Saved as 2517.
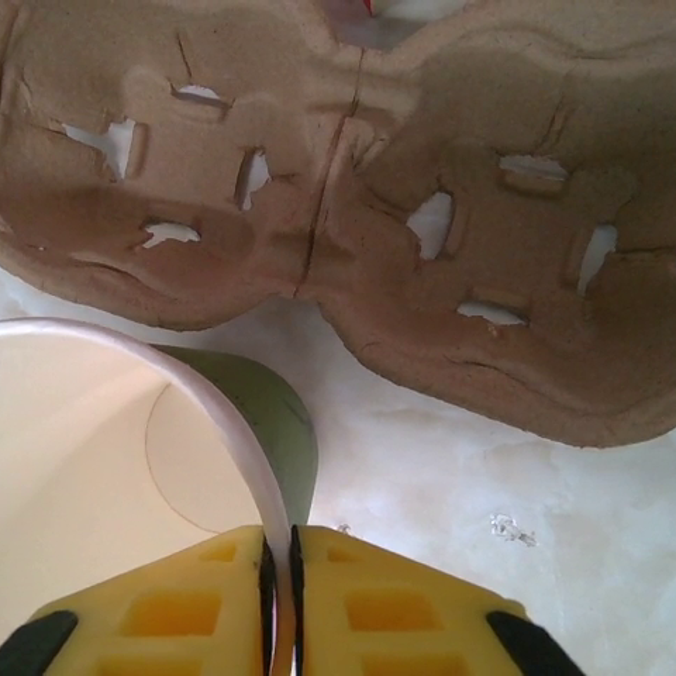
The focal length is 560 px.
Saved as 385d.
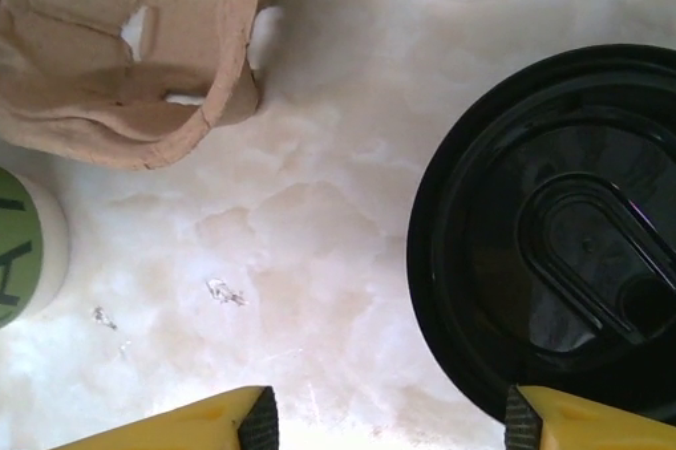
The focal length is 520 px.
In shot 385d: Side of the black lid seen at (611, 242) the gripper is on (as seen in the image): left
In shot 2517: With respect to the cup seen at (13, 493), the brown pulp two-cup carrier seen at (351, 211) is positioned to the right in the frame.
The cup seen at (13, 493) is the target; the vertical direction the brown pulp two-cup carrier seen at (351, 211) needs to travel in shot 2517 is down.
